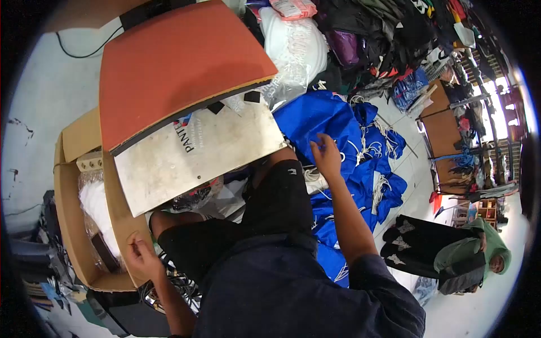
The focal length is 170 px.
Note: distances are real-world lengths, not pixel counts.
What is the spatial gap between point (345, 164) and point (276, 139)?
1.082 feet

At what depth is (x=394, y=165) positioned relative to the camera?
4.687ft

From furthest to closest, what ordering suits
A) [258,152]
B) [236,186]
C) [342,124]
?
1. [236,186]
2. [342,124]
3. [258,152]

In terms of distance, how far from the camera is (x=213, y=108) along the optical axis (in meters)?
0.42

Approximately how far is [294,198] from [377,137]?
1131 mm

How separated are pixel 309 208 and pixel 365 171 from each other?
32.10 inches

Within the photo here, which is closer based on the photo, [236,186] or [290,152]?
[290,152]

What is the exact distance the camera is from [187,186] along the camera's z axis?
15.50 inches

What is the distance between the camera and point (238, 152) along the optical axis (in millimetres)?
431

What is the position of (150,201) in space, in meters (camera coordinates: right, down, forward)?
(-0.300, 0.061, 0.364)

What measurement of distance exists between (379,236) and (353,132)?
117.7 cm

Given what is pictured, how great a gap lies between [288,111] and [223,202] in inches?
26.57

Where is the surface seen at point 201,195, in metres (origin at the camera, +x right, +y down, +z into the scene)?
(-0.259, 0.072, 0.641)

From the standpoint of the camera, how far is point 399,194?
4.578 ft

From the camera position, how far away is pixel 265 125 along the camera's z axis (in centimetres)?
45.2

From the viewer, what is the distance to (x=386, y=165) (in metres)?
1.34

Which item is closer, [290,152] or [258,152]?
[258,152]

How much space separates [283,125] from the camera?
2.038 feet

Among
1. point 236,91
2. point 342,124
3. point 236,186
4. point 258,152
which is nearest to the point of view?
point 236,91

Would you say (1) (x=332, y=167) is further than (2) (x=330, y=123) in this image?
No

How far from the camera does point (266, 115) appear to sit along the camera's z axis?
0.45m

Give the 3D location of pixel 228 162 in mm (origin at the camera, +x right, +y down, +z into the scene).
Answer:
(-100, -37, 423)

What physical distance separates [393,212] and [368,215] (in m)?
0.45
